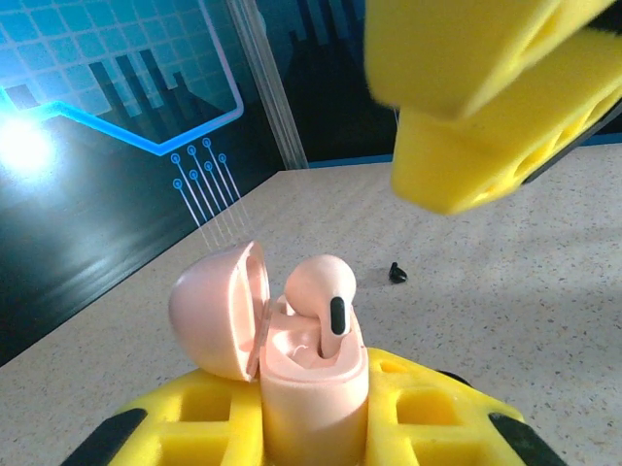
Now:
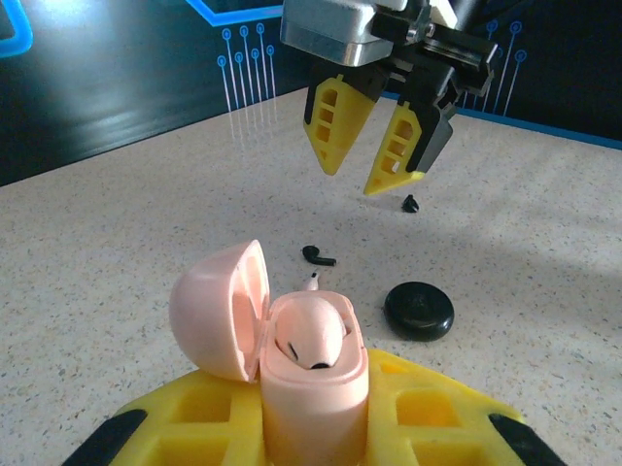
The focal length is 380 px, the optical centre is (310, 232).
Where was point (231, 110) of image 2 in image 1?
[200, 224]
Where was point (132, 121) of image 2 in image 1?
[105, 268]
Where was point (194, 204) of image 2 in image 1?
[176, 343]
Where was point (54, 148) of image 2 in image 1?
[27, 323]
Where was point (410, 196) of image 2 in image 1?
[394, 265]
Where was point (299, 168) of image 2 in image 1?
[276, 267]
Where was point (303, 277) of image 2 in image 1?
hidden
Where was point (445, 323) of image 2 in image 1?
hidden
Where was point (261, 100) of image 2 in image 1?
[228, 205]
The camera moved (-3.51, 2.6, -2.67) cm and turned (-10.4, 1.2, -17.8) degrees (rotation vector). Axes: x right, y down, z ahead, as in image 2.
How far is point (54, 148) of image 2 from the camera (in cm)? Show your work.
Same point in image 1: (27, 323)
Lens distortion: small
Without the rotation = (27, 323) rotated by (10.4, -1.2, 17.8) degrees = (12, 162)
Parallax in x = 12 - 54 = -42 px
Pixels from centre = 12 - 310 = -298 px
Depth = (focal length * move right - pixels from centre * move ahead) / parallax = (380 * (-3.51) - (-298) * (-2.67)) / (-42) = (-1333.8 - 795.66) / (-42) = -2129.46 / (-42) = 50.7 cm
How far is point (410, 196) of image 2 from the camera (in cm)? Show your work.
Same point in image 1: (394, 265)
Lens distortion: small
Without the rotation = (394, 265) rotated by (10.4, -1.2, 17.8) degrees = (382, 220)
Parallax in x = 382 - 410 = -28 px
Pixels from centre = 382 - 310 = 72 px
Depth = (focal length * move right - pixels from centre * move ahead) / parallax = (380 * (-3.51) - 72 * (-2.67)) / (-28) = (-1333.8 - (-192.24)) / (-28) = -1141.56 / (-28) = 40.8 cm
